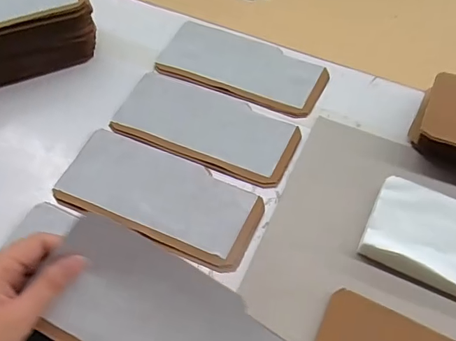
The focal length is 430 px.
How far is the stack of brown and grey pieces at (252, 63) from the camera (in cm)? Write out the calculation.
Edge pixels: (168, 42), (321, 94)
Actual size ≈ 21.8 cm
Size in the image = √((321 - 168)² + (94 - 42)²) = 162 px
Distance = focal length · actual size / size in the image = 430 · 21.8 / 162 = 57.9 cm
